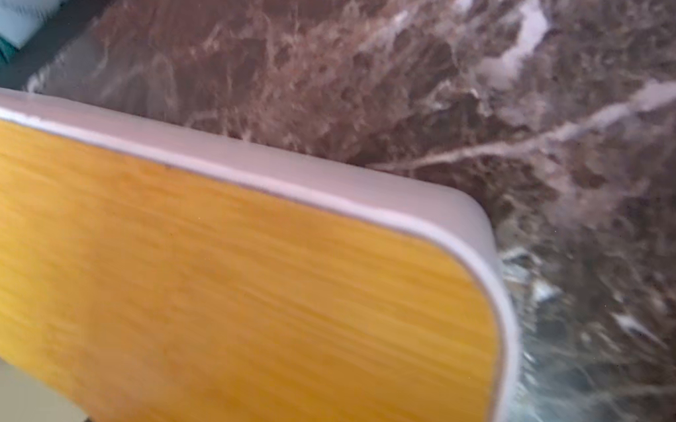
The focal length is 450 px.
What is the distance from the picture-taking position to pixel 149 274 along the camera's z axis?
7.2 cm

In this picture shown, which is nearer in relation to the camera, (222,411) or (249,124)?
(222,411)

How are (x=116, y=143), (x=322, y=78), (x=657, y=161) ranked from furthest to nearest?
(x=322, y=78)
(x=657, y=161)
(x=116, y=143)

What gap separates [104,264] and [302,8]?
11.4 centimetres

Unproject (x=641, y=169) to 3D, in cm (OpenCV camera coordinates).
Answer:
(8.0, -1.1, 13.1)

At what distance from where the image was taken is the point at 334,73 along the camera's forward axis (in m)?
0.153

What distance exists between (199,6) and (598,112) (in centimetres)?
14.1

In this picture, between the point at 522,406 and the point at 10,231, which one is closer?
the point at 10,231

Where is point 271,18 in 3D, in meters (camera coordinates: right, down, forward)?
(-0.025, -0.066, 0.158)

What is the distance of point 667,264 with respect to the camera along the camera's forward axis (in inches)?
5.18

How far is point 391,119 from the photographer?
0.149m

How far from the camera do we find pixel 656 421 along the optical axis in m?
0.136

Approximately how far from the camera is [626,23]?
0.419 feet

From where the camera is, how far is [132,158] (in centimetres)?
7.1

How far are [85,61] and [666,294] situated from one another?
22.6 centimetres

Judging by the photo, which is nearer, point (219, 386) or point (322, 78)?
point (219, 386)

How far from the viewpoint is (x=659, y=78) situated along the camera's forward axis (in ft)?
0.417

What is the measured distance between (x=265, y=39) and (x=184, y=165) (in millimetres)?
105

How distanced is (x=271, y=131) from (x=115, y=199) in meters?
0.095

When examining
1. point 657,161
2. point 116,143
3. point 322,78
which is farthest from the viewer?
point 322,78

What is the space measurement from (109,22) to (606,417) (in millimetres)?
224

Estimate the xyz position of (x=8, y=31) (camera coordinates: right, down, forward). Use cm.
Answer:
(-17.6, -8.9, 21.1)

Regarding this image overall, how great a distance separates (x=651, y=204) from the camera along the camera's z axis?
0.430 feet
